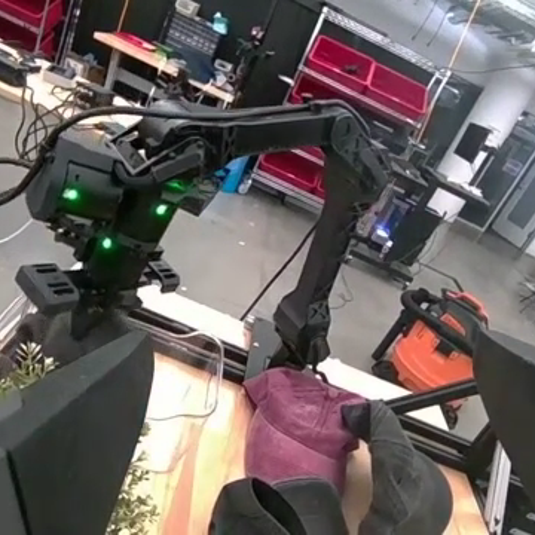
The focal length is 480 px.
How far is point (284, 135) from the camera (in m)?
0.510
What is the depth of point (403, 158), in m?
4.568
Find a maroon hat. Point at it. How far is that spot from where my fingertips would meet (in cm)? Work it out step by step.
Where the fingertips would meet: pixel (319, 356), depth ≈ 11.0 cm
Maroon hat: pixel (302, 443), depth ≈ 64.4 cm
Ahead = object depth - fingertip depth = 64.4 - 11.0 = 53.4 cm
Right of the fingertips ≈ 2.7 cm
Down from the fingertips ≈ 21.1 cm
Distance = √(ahead² + right² + down²) = √(53.4² + 2.7² + 21.1²) = 57.5 cm
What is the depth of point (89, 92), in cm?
202.1
